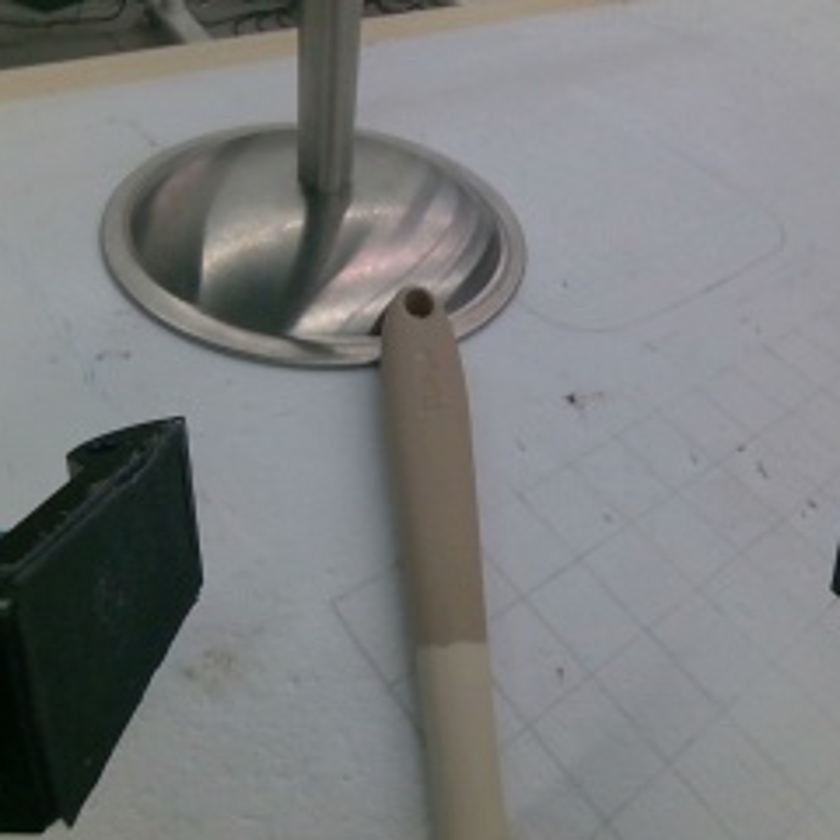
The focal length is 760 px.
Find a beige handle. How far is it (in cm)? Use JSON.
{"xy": [435, 526], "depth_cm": 18.1}
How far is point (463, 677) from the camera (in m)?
0.16
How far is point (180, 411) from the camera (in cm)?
21.0
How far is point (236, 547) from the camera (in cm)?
18.4
